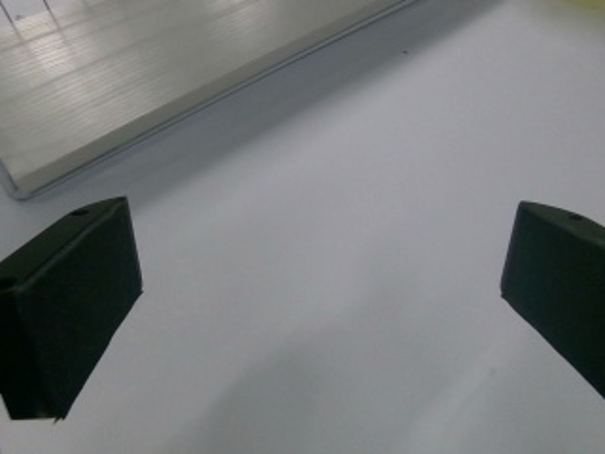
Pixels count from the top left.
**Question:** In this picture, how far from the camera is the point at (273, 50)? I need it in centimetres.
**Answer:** 24.6 cm

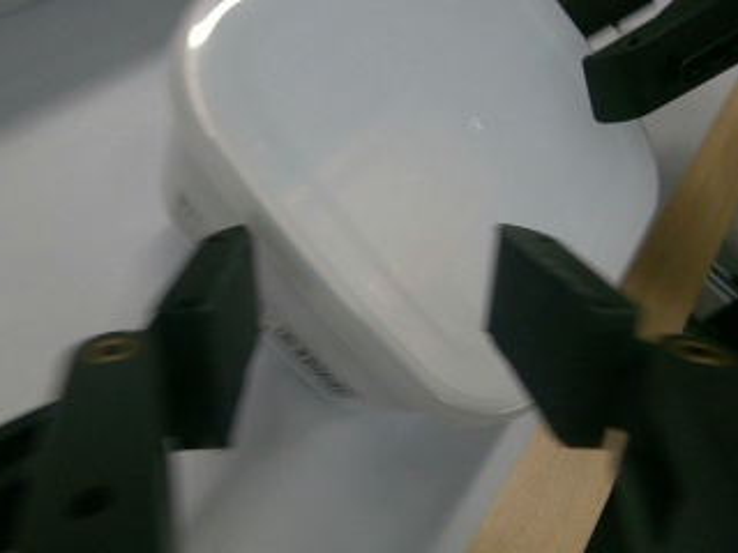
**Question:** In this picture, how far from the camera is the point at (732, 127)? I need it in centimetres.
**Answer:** 33.6 cm

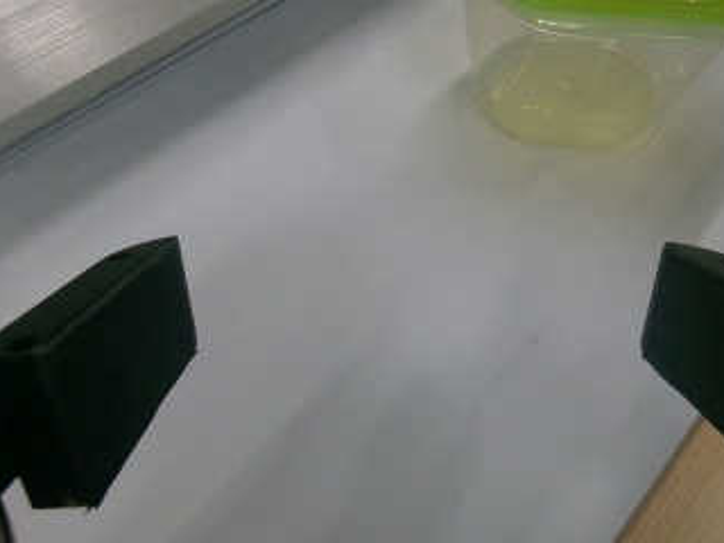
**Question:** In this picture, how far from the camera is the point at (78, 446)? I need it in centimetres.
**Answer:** 6.5 cm

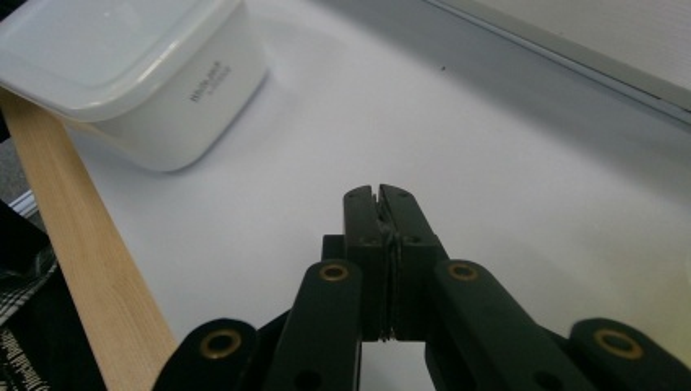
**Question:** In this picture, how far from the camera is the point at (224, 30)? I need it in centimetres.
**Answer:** 17.9 cm

